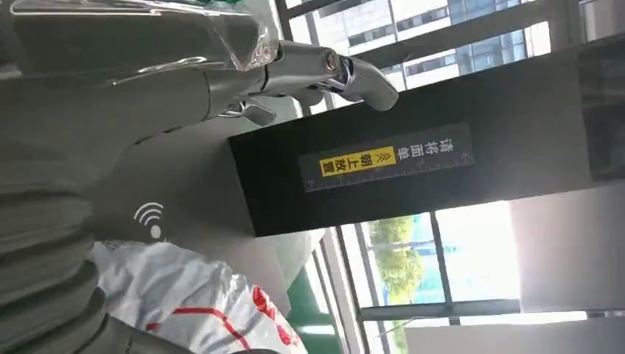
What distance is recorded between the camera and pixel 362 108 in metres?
0.38
